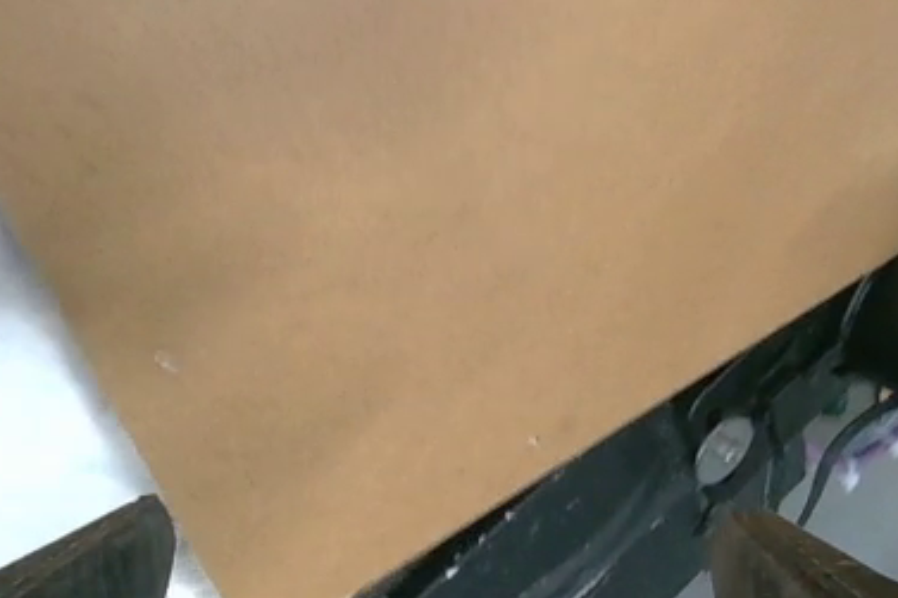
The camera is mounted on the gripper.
the paper located at column 401, row 146 left/right of gripper:
Left
the paper located at column 401, row 146 along-axis offset from the jaw tips:
0.093 m
